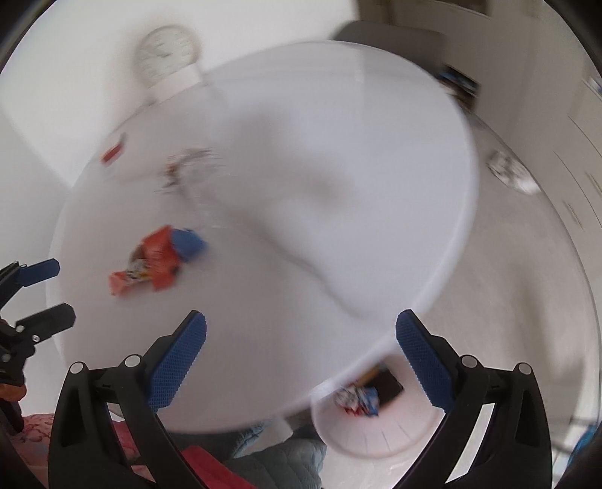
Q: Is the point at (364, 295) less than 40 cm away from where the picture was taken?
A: yes
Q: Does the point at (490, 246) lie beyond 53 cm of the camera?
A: yes
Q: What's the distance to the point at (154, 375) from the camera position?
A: about 6.1 cm
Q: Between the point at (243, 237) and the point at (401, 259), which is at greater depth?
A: the point at (243, 237)
